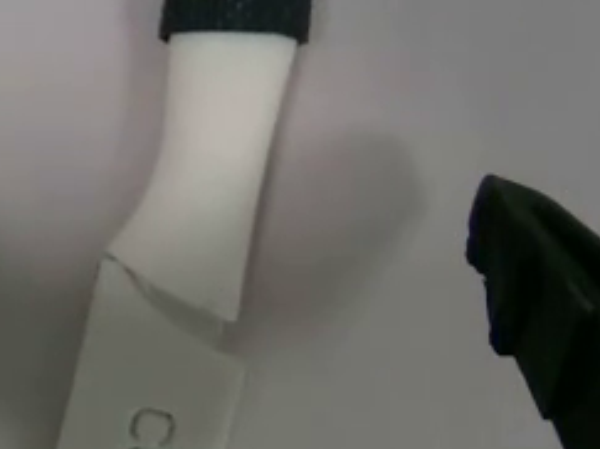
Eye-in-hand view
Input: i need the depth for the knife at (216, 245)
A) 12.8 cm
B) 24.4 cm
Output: A)
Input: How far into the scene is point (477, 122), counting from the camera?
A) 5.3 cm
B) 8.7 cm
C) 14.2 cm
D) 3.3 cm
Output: C)
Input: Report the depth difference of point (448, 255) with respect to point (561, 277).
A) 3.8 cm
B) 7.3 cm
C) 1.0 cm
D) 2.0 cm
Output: A)
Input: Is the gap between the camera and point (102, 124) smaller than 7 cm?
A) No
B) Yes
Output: A)
